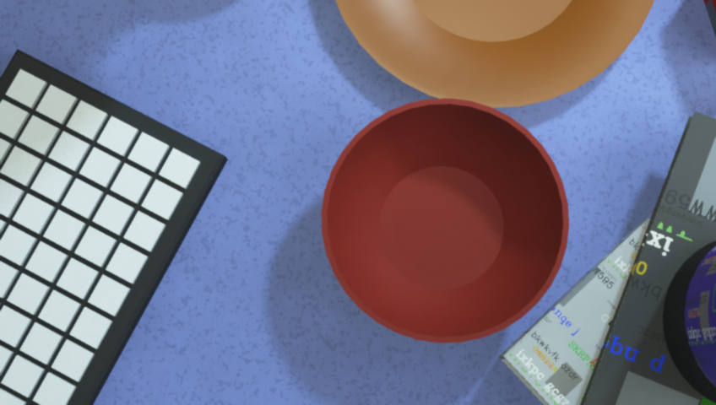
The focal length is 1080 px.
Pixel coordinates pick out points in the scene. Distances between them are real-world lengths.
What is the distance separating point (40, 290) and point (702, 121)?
0.352 m

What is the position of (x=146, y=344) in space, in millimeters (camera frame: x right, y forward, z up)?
(-113, 575, -76)

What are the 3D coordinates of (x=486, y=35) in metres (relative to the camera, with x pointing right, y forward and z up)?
(0.071, 0.592, 0.092)

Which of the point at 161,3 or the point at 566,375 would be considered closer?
the point at 566,375

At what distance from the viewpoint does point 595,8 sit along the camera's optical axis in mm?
587

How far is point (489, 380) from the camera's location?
567 mm

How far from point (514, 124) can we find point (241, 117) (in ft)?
0.492

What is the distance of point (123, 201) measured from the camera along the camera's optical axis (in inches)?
22.55

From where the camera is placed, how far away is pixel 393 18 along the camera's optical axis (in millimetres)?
589

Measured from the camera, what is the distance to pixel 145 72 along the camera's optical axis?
598mm

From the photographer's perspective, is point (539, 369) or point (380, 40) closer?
point (539, 369)

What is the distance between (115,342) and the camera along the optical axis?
561mm

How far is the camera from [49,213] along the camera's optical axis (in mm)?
570

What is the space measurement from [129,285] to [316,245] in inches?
3.95

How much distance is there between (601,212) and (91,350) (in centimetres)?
27.9

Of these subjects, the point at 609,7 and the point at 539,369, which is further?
the point at 609,7

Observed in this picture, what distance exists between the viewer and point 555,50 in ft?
1.915

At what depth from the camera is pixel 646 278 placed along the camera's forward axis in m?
0.536

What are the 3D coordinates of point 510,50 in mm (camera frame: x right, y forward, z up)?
(83, 588, 83)

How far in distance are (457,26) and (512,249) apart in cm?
12.7

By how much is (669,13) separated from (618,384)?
0.210 metres
